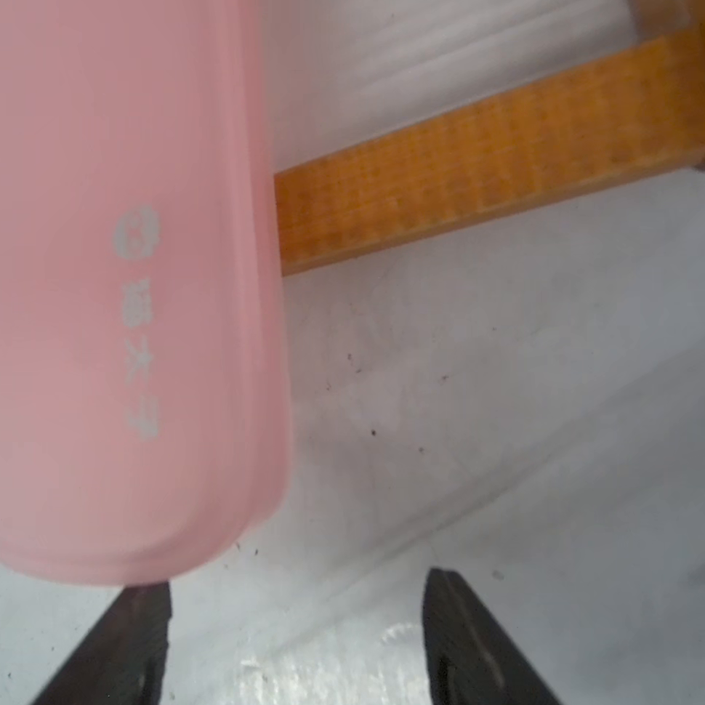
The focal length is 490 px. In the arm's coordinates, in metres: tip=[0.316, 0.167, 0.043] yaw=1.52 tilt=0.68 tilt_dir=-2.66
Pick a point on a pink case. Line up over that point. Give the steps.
Pink case: at (107, 224)
Where the gripper would land: (345, 551)
Offset right in the image ≈ -0.038 m
Offset up in the image ≈ 0.069 m
Image right, in the arm's axes = (cos(yaw), sin(yaw)) = (cos(1.52), sin(1.52)) = (0.051, 0.999)
Image up, in the arm's axes = (-sin(yaw), cos(yaw)) = (-0.999, 0.051)
Move = offset right · image right + offset up · image up = -0.038 · (0.051, 0.999) + 0.069 · (-0.999, 0.051) = (-0.071, -0.034) m
New position = tip + move = (0.316, 0.167) + (-0.071, -0.034) = (0.245, 0.133) m
Distance to move = √((-0.071)² + (-0.034)²) = 0.079 m
Lined up before the move (within 0.02 m)? 0.079 ≥ 0.02, so no
